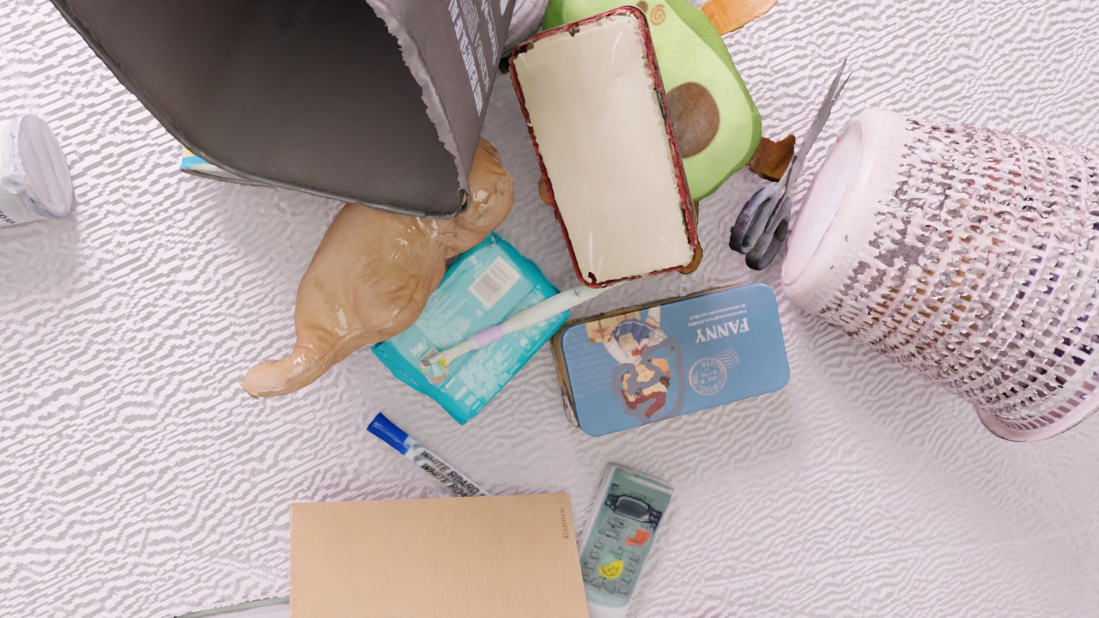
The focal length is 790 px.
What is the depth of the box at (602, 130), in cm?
51.1
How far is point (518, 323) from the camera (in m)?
0.550
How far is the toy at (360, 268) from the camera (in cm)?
53.6
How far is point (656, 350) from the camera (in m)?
0.576
